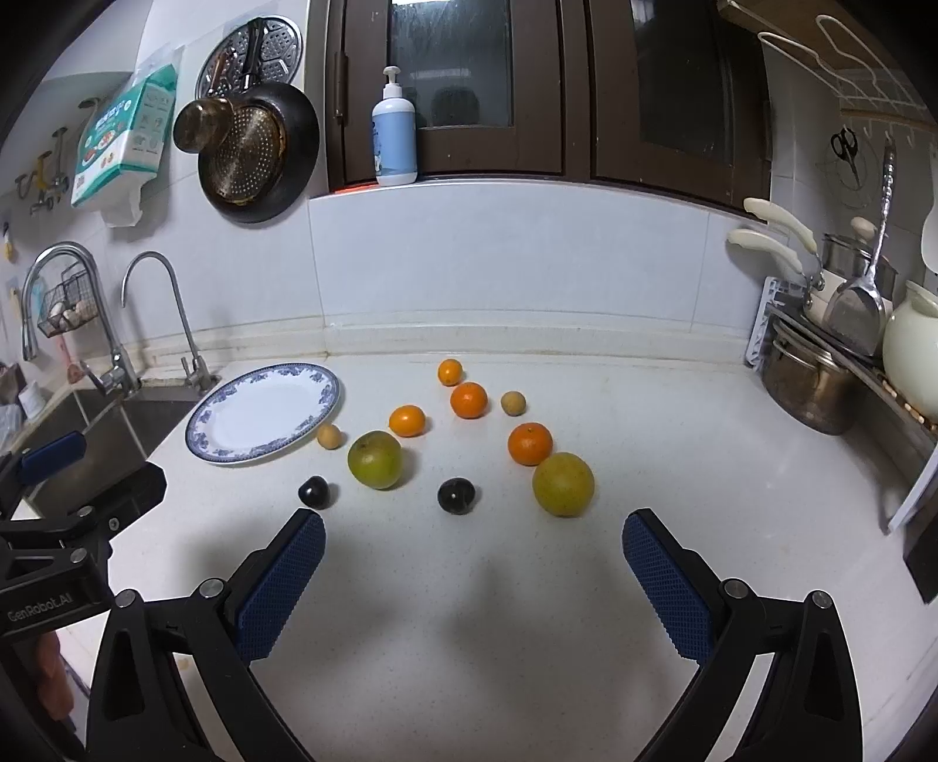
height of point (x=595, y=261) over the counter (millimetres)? 142
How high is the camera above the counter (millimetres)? 233
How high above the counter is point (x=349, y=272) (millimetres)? 127
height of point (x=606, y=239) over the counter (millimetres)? 176
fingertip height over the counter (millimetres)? 131
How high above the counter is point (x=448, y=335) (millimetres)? 29
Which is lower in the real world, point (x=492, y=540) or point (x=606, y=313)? point (x=492, y=540)
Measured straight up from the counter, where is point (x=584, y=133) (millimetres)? 339
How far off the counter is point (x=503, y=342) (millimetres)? 18
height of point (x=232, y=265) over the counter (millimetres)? 168
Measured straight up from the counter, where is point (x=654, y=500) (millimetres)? 0
